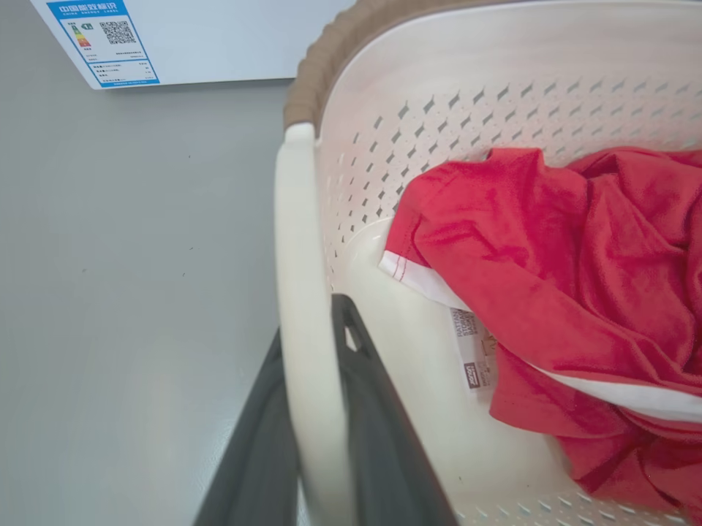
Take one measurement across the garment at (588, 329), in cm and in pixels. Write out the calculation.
True size ≈ 19.7 cm
Endpoints: (588, 156), (588, 491)
Size in the image = 491 - 156 = 335 px
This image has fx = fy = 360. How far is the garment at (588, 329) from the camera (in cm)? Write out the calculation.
Distance = focal length · true size / size in the image = 360 · 19.7 / 335 = 21.2 cm
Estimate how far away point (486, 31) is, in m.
0.147
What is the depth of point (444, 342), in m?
0.237
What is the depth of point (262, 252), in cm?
25.4
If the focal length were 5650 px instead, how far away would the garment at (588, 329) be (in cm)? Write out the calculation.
Distance = focal length · true size / size in the image = 5650 · 19.7 / 335 = 332.3 cm
